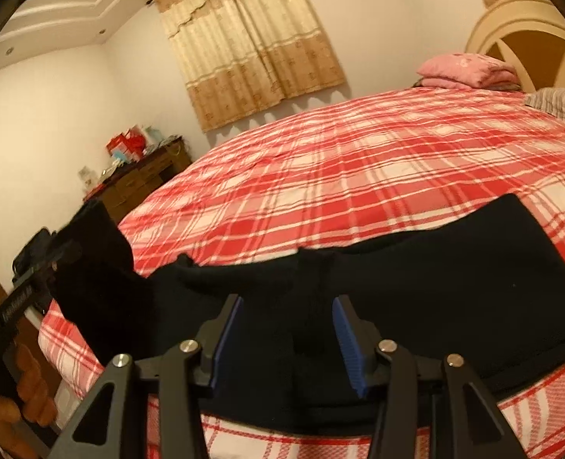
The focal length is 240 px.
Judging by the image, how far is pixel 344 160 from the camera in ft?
1.328

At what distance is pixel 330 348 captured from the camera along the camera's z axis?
13.6 centimetres

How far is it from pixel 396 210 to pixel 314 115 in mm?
982

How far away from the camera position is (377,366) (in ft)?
0.220

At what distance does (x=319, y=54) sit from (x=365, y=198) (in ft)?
6.917

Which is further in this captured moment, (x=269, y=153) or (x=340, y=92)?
(x=340, y=92)

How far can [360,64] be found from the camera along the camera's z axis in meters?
1.703

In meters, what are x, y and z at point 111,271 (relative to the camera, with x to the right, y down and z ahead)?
(-0.186, 0.043, 0.206)

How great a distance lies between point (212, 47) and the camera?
174.6 cm

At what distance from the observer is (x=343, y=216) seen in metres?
0.258

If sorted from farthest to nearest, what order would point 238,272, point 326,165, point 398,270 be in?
1. point 326,165
2. point 238,272
3. point 398,270

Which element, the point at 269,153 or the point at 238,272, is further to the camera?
the point at 269,153

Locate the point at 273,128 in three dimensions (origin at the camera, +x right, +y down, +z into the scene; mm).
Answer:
(-47, -485, 1072)

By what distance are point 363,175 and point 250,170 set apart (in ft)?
1.038

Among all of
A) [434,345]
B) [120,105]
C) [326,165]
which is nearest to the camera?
[434,345]

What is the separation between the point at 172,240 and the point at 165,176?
2.136 meters

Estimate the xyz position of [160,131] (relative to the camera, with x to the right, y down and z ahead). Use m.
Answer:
(-1.433, -1.160, 2.358)

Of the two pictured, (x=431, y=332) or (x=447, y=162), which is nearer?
(x=431, y=332)

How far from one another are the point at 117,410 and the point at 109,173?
220.4cm

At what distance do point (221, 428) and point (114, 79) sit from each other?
3412 millimetres

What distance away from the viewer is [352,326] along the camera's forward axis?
8.7 centimetres

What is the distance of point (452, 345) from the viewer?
0.331ft

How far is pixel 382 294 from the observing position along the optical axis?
142 millimetres
